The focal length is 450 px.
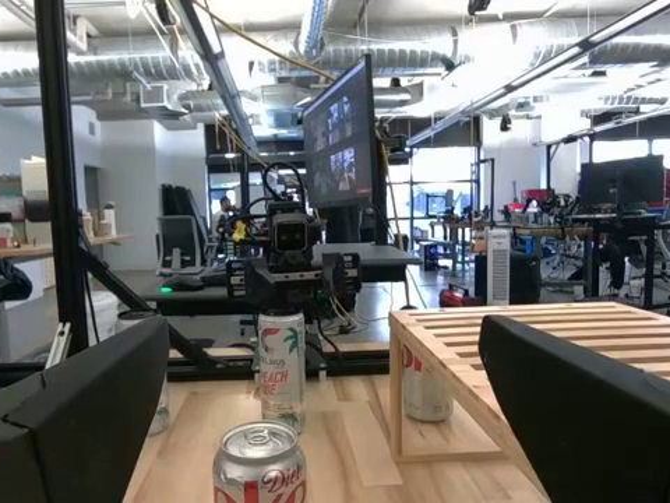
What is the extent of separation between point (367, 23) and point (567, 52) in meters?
1.750

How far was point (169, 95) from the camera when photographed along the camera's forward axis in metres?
4.864

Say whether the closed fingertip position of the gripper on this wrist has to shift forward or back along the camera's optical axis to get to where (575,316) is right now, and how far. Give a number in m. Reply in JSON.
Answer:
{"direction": "forward", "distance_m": 0.348}

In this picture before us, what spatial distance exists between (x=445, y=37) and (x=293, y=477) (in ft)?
15.004

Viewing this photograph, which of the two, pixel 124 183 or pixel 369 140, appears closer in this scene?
pixel 369 140

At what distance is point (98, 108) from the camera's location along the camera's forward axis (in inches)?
192.83

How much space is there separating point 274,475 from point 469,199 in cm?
523.0

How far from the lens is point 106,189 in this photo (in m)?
4.920

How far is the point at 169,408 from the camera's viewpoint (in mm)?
597

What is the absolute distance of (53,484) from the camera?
60 mm

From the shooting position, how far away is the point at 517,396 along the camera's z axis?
0.320 feet

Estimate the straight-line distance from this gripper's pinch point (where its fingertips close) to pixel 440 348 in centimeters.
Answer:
26.7

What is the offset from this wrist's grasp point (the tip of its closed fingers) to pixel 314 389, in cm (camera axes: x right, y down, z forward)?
(-3.0, 18.7, 56.3)

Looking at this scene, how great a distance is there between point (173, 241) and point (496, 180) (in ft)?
11.865

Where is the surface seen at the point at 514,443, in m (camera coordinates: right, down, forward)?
(0.089, 0.096, 0.234)

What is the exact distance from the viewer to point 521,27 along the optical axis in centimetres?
415.9

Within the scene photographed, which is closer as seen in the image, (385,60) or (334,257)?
(334,257)

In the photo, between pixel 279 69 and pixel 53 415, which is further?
pixel 279 69

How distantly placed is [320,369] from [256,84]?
4632mm

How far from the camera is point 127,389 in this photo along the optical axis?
3.22 inches

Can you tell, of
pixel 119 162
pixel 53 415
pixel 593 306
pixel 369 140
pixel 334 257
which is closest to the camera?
pixel 53 415

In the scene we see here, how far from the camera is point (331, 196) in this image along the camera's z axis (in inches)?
56.43

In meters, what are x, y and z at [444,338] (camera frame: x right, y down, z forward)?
(0.089, 0.072, 0.383)

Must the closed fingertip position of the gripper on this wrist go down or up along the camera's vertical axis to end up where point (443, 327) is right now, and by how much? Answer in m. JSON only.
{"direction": "down", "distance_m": 0.049}

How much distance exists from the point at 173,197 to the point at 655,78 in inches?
208.67

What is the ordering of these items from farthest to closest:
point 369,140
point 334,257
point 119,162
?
point 119,162 > point 369,140 > point 334,257

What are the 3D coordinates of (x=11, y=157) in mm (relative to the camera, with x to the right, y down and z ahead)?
(-3511, -1029, 4515)
